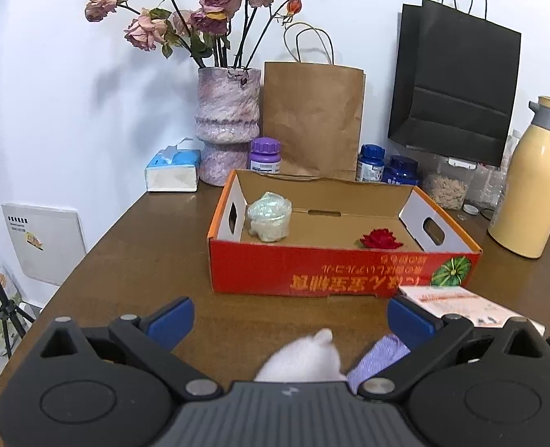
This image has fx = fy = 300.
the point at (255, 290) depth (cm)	32
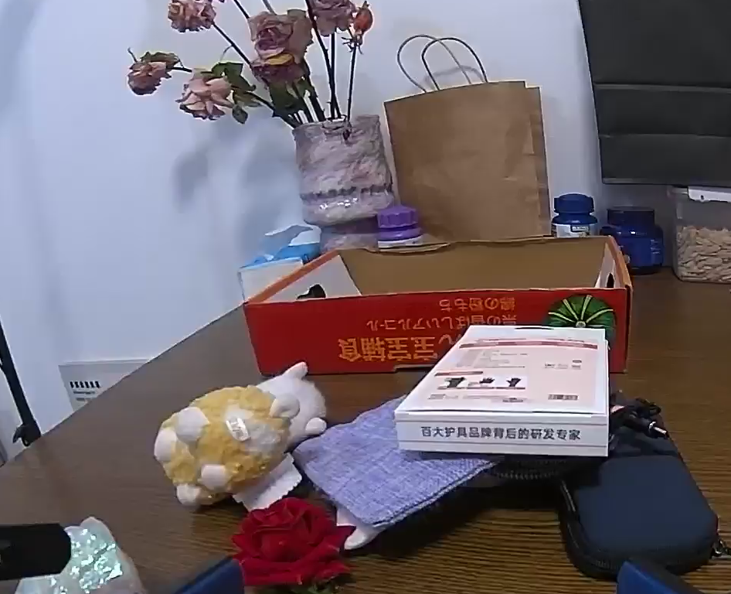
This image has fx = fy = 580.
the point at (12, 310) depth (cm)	135
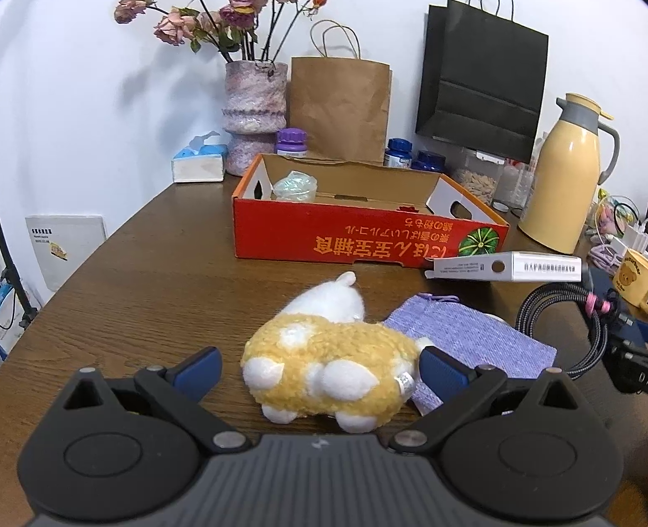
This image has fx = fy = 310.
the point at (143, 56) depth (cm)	53
